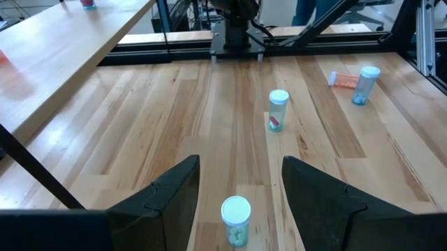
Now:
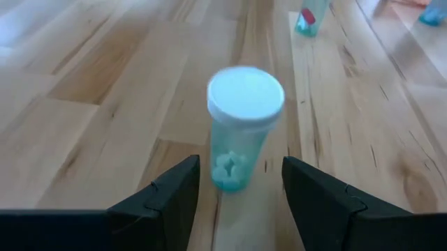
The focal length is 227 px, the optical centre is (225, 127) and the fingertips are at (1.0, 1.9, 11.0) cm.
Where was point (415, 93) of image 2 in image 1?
[344, 166]
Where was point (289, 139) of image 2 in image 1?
[268, 211]
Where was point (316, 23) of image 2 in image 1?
[279, 124]
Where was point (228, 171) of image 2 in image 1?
[236, 236]
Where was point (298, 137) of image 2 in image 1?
[273, 209]
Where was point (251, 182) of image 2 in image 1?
[249, 241]
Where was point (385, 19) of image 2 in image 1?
[328, 105]
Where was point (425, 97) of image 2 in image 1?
[351, 168]
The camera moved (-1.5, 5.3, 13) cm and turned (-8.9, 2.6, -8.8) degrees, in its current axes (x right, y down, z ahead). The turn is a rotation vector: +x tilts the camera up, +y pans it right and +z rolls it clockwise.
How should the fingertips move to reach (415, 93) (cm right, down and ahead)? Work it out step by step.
Same point in image 1: (344, 166)
Lens distortion: small
With the camera's turn undone = (344, 166) rotated by (8.9, -2.6, 8.8) degrees = (325, 146)
Disparity in x = 325 - 415 = -90 px
Pixels from centre = 325 - 225 = 100 px
Depth = (focal length · move right - pixels from centre · move ahead) / disparity = (227 · (-1.5) - 100 · 13) / (-90) = (-340.5 - 1300) / (-90) = -1640.5 / (-90) = 18.2 cm
Right of the camera ≈ 15.5 cm
Down from the camera ≈ -2.8 cm
Offset = (right, down, depth) - fingertips = (15.5, -2.8, 18.2) - (1.0, 1.9, 11.0) = (14.5, -4.7, 7.2) cm
If I closed now, would that point be between the fingertips? no
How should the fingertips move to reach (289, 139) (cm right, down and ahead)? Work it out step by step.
Same point in image 1: (268, 211)
Lens distortion: small
With the camera's turn undone = (268, 211) rotated by (8.9, -2.6, 8.8) degrees = (246, 177)
Disparity in x = 246 - 289 = -43 px
Pixels from centre = 246 - 225 = 21 px
Depth = (focal length · move right - pixels from centre · move ahead) / disparity = (227 · (-1.5) - 21 · 13) / (-43) = (-340.5 - 273) / (-43) = -613.5 / (-43) = 14.3 cm
Right of the camera = (x - centre x) · depth / focal length = (289 - 225) · 14.3 / 227 = 4.0 cm
Down from the camera = (y - centre y) · depth / focal length = (139 - 127) · 14.3 / 227 = 0.8 cm
Offset = (right, down, depth) - fingertips = (4.0, 0.8, 14.3) - (1.0, 1.9, 11.0) = (3.0, -1.1, 3.3) cm
If I closed now, would that point be between the fingertips? no
